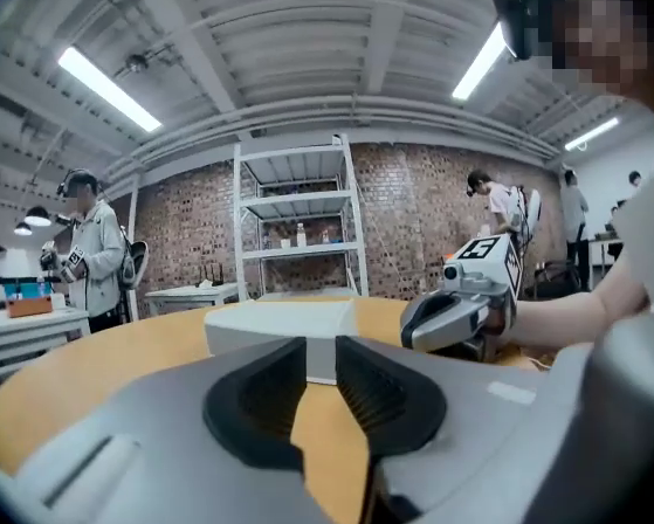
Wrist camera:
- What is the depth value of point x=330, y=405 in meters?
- 0.17 m
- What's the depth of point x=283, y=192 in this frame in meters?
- 1.91 m
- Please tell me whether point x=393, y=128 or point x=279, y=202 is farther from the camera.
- point x=393, y=128
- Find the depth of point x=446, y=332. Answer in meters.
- 0.14 m
